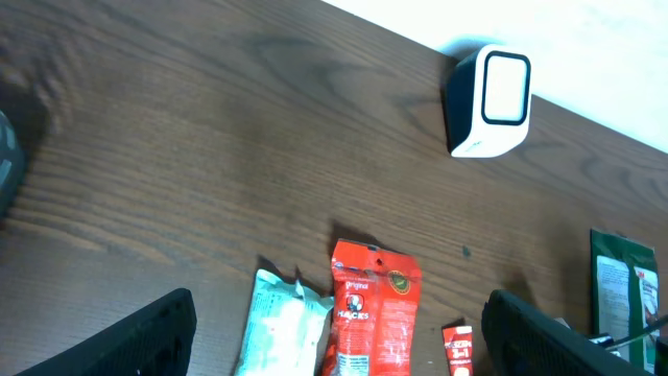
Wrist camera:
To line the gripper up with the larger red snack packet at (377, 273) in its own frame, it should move 4.3 centimeters right and 16.3 centimeters down.
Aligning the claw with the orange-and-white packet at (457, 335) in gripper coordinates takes 14.4 centimeters right and 26.2 centimeters down.
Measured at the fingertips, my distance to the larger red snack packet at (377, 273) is 26.8 centimeters.
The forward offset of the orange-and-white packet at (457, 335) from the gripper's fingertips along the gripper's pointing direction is 21.3 centimeters.
